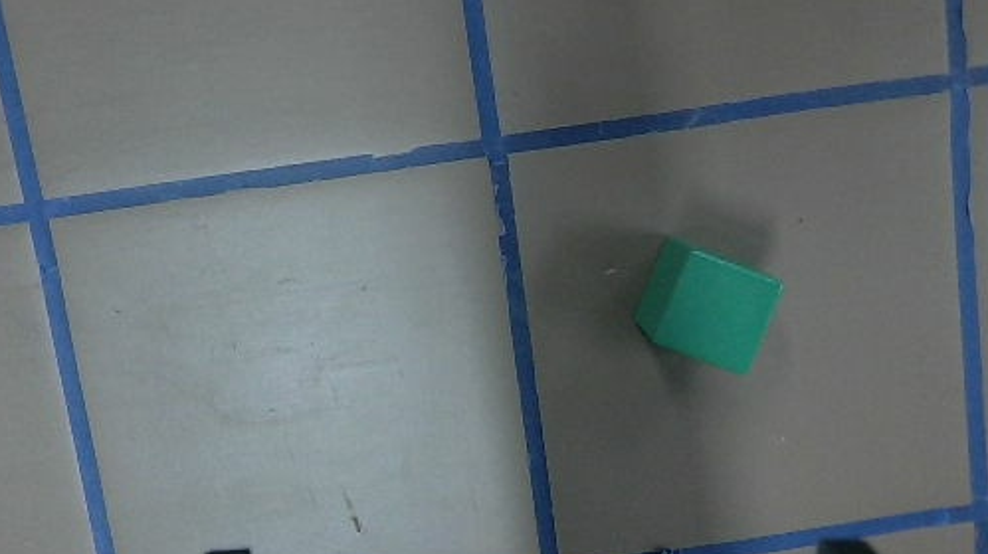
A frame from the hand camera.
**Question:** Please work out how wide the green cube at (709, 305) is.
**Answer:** 6.0 centimeters wide.

